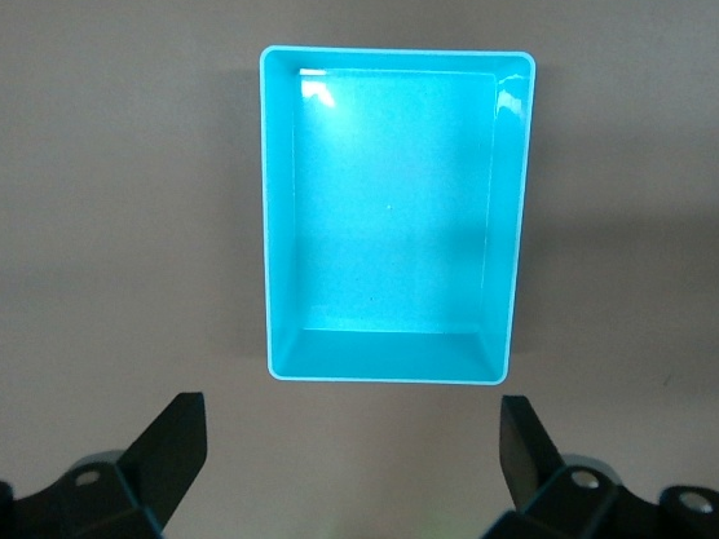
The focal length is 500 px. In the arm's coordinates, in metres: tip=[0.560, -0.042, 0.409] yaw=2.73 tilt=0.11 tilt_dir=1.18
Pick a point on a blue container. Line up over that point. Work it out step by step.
Blue container: at (393, 215)
Where the gripper would land: (374, 217)
Offset right in the picture ≈ 0.022 m
Offset up in the picture ≈ 0.002 m
Picture right, in the arm's axes = (cos(yaw), sin(yaw)) = (cos(2.73), sin(2.73)) = (-0.916, 0.400)
Picture up, in the arm's axes = (-sin(yaw), cos(yaw)) = (-0.400, -0.916)
Move = offset right · picture right + offset up · picture up = 0.022 · (-0.916, 0.400) + 0.002 · (-0.400, -0.916) = (-0.021, 0.007) m
Goal = tip + move = (0.560, -0.042) + (-0.021, 0.007) = (0.539, -0.035) m
Distance to move = √((-0.021)² + 0.007²) = 0.022 m
Lined up to begin with (within 0.02 m)? 0.022 ≥ 0.02, so no
